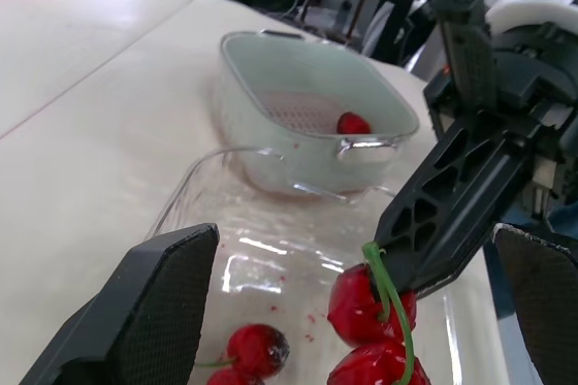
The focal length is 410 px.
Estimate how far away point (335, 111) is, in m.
0.422
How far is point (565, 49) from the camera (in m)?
0.123
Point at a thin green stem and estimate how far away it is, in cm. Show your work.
Location: (371, 250)
Opposite edges: (370, 242), (388, 315)
Span in pixels = √((388 - 370)² + (315 - 242)²) = 75 px
Actual span ≈ 2.1 cm
Distance from the camera = focal length × actual span / span in pixels = 410 × 2.1 / 75 = 11.5 cm
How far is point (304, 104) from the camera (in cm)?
41.4
